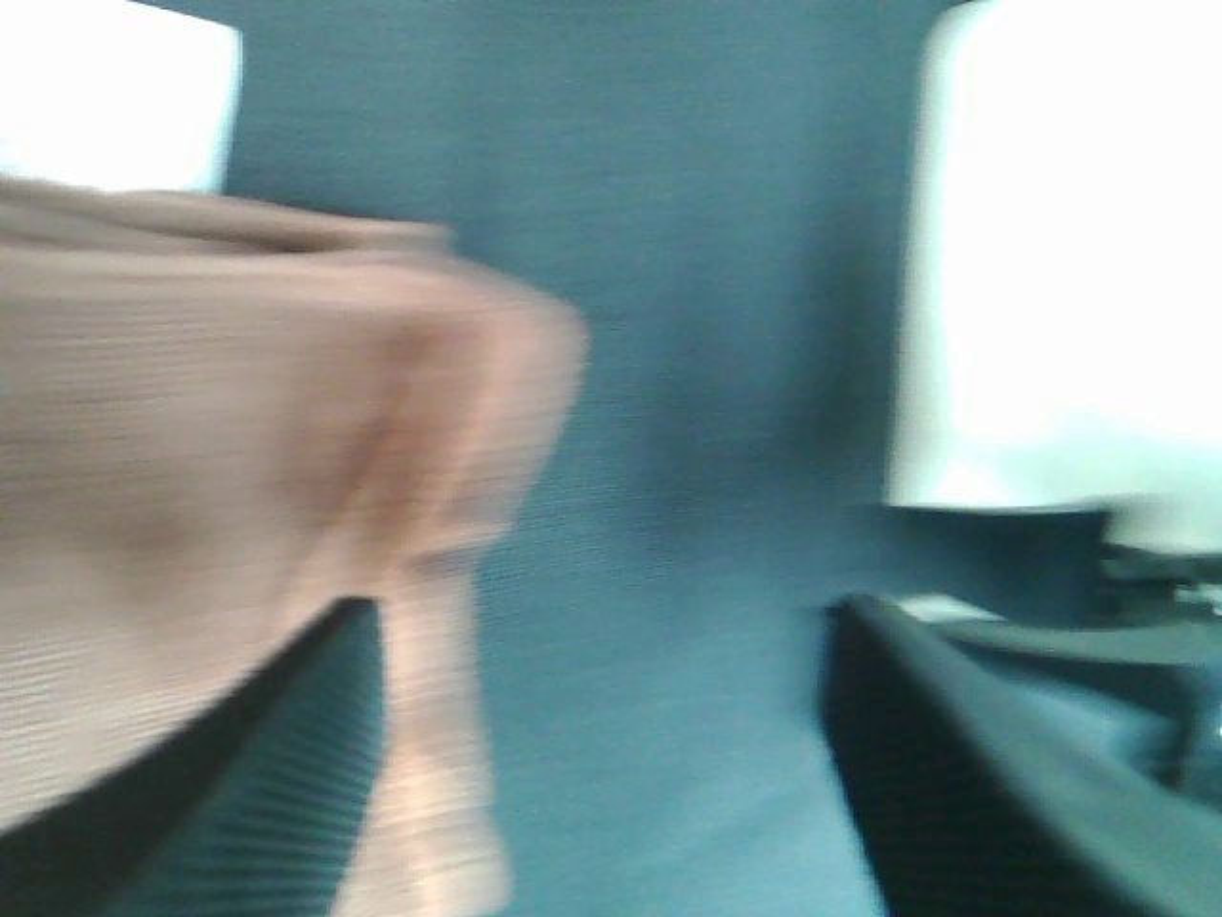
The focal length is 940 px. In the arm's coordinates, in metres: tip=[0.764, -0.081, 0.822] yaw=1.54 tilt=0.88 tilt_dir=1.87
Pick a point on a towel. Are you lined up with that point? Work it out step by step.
Towel: pixel (231, 480)
Where the gripper would land if lowered vertically: (248, 548)
Offset right in the picture ~ -0.002 m
Offset up in the picture ~ 0.014 m
Picture right, in the arm's axes = (cos(yaw), sin(yaw)) = (cos(1.54), sin(1.54)) = (0.031, 1.000)
Picture up, in the arm's axes = (-sin(yaw), cos(yaw)) = (-1.000, 0.031)
Move = offset right * picture right + offset up * picture up = -0.002 * (0.031, 1.000) + 0.014 * (-1.000, 0.031) = (-0.014, -0.002) m
New position = tip + move = (0.764, -0.081) + (-0.014, -0.002) = (0.750, -0.083) m
Distance to move = sqrt((-0.014)**2 + (-0.002)**2) = 0.014 m
Lined up (within 0.02 m)? 0.014 < 0.02, so yes
